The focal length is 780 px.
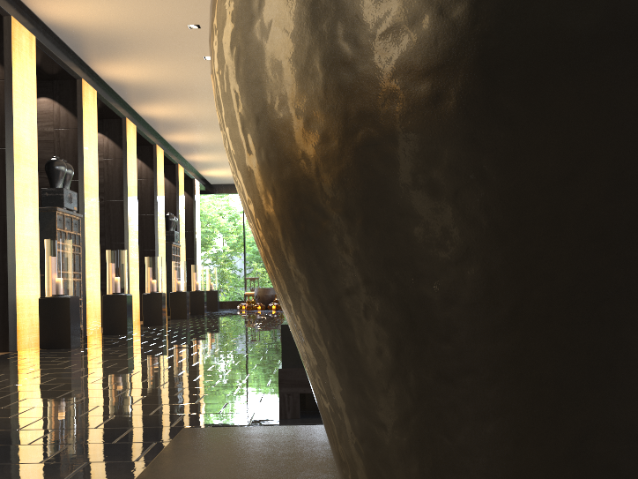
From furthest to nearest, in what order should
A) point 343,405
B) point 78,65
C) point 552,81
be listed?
1. point 78,65
2. point 343,405
3. point 552,81

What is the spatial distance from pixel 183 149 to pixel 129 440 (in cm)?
1745

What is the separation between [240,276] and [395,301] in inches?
1292

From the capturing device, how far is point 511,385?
24 centimetres

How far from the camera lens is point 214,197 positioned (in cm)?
3307

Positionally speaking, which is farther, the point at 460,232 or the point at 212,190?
the point at 212,190

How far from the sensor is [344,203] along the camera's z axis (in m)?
0.25

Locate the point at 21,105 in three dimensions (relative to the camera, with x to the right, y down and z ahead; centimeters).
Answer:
(-381, -171, 1006)

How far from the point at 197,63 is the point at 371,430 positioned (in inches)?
513

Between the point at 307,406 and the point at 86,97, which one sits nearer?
the point at 307,406

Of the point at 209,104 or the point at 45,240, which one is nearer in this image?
the point at 45,240

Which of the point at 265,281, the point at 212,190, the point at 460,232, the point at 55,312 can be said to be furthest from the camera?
the point at 265,281

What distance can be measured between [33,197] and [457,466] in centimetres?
1083

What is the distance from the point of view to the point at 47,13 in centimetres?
1041

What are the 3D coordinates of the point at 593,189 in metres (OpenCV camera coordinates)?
(0.08, -0.01, 0.21)

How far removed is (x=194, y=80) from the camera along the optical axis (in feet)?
45.6

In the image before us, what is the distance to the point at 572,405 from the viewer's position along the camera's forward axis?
23 cm

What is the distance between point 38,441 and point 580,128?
3907 millimetres

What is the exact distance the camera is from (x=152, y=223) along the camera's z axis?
18.4 metres

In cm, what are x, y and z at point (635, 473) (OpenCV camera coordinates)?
(10, 7, 24)

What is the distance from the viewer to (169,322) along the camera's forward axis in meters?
17.0

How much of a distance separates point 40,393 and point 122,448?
7.37 feet

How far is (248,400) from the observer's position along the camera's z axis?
16.3 feet
